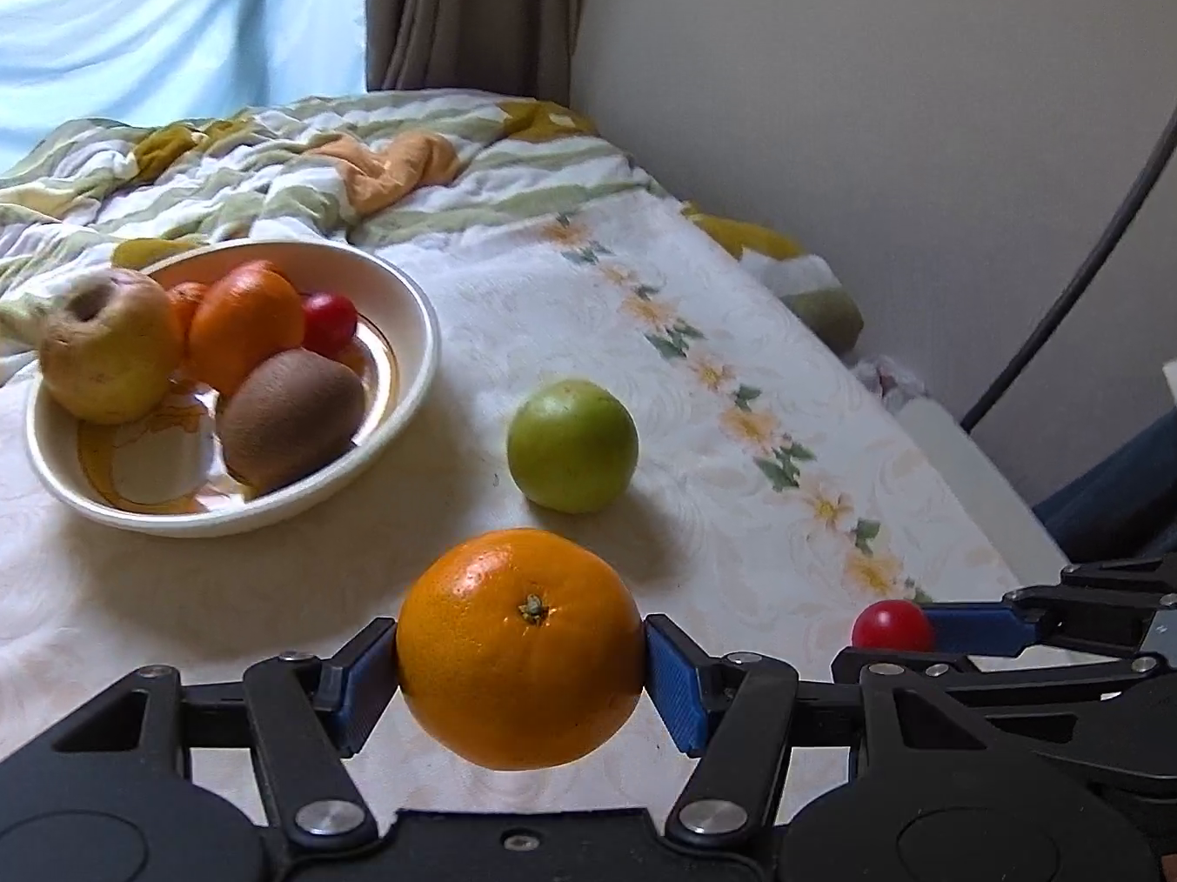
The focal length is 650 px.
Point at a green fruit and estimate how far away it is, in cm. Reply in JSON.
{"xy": [572, 438], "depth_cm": 24.1}
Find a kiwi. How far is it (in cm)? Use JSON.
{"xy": [297, 411], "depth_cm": 23.1}
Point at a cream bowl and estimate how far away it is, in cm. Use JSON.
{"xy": [152, 474], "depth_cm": 24.8}
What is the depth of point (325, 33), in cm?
116.8
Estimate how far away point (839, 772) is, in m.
0.198
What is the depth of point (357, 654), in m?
0.117
